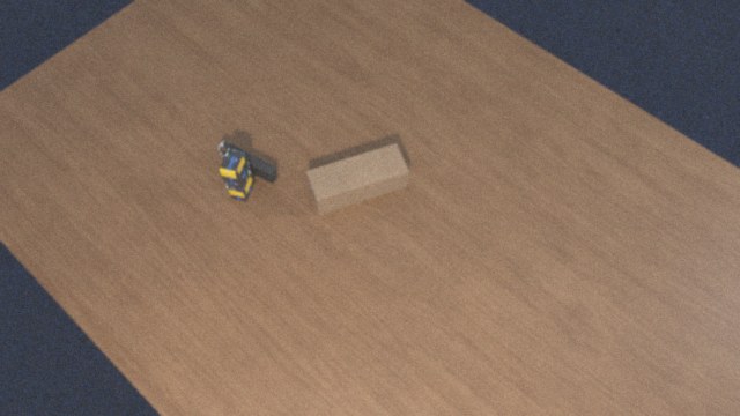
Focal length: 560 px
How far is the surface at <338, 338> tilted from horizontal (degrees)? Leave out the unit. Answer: 0
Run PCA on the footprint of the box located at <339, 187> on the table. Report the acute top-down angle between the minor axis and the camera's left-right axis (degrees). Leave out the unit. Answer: 69
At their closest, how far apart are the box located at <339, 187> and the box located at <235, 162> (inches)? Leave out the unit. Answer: 2.9
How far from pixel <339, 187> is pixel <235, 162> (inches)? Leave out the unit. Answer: 5.3
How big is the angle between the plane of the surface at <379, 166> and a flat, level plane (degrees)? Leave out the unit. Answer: 0
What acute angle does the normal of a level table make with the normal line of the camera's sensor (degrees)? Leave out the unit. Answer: 27
